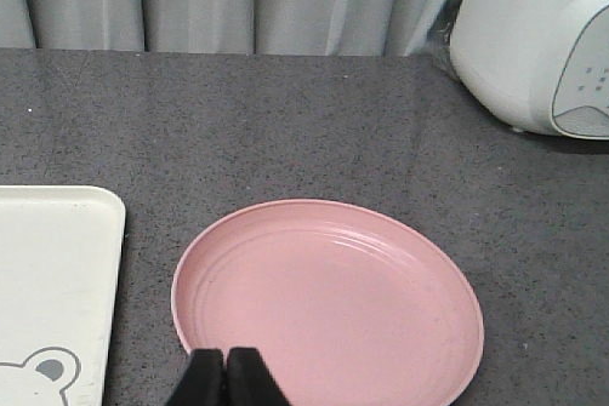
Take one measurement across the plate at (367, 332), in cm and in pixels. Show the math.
Real size ≈ 19.6 cm
Opposite edges: (205, 230), (460, 392)
Size in pixels = √((460 - 205)² + (392 - 230)²) = 302 px
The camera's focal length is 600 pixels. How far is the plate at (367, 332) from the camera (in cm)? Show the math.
Depth = focal length · real size / size in pixels = 600 · 19.6 / 302 = 38.9 cm
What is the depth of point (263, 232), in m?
0.454
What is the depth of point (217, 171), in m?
0.537
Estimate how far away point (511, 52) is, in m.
0.553
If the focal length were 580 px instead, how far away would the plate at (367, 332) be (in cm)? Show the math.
Depth = focal length · real size / size in pixels = 580 · 19.6 / 302 = 37.6 cm
